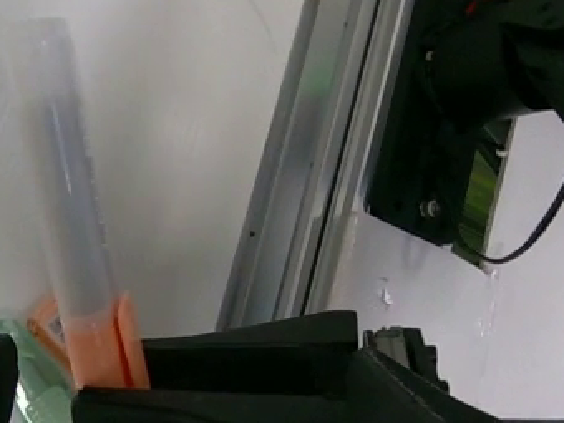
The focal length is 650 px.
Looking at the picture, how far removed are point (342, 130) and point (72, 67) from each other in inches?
6.85

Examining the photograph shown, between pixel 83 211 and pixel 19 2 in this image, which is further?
pixel 19 2

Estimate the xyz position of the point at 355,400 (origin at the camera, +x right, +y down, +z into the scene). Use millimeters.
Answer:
(16, 40, 139)

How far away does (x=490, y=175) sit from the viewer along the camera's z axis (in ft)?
1.520

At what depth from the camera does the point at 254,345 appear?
7.41 inches

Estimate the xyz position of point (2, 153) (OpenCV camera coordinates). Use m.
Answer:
(-0.120, -0.025, 0.273)

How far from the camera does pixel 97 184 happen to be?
0.298 metres

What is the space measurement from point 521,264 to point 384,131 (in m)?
0.163

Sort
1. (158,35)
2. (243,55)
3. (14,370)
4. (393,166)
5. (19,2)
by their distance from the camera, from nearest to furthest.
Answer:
(14,370) < (19,2) < (158,35) < (243,55) < (393,166)

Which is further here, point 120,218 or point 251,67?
point 251,67

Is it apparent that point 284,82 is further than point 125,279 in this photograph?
Yes

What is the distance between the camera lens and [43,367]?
26.9cm

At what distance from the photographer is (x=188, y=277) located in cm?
32.4

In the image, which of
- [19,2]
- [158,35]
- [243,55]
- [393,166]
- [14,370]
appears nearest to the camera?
[14,370]

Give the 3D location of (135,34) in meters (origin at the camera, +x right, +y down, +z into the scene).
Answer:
(-0.070, -0.084, 0.313)

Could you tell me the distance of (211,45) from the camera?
338mm

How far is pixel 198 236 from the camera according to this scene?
32.8 centimetres

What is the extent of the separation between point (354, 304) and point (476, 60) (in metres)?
0.149

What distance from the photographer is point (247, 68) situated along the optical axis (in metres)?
0.351

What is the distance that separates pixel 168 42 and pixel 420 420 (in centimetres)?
26.4

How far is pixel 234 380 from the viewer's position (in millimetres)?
190

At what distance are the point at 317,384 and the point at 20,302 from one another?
5.94 inches

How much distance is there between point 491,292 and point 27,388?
31.9 centimetres
